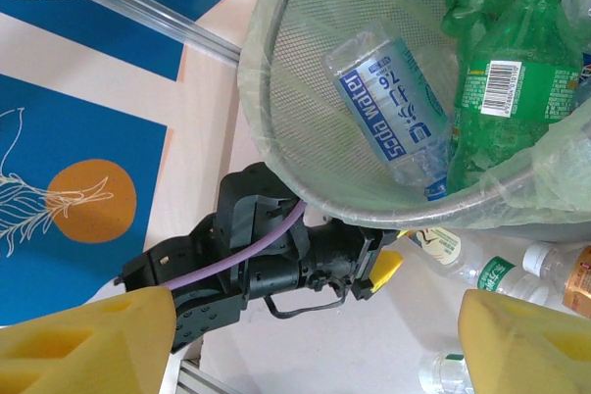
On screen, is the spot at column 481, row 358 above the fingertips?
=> No.
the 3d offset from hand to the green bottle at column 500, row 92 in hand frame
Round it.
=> Right 11 cm, up 1 cm and forward 15 cm.
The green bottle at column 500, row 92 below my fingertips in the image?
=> No.
